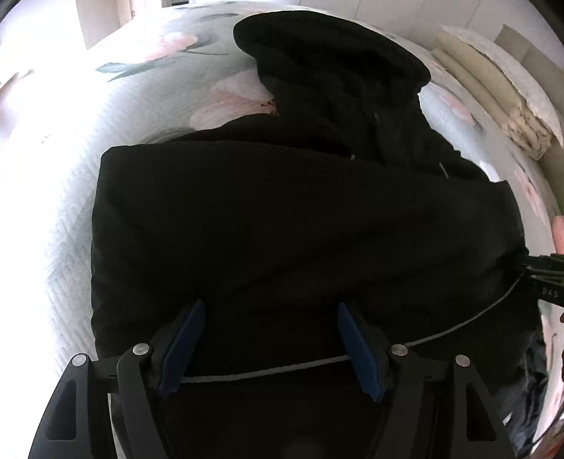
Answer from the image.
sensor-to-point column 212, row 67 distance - 9.8 inches
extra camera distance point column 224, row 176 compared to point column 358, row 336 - 1.7 inches
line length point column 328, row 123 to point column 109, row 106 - 10.1 inches
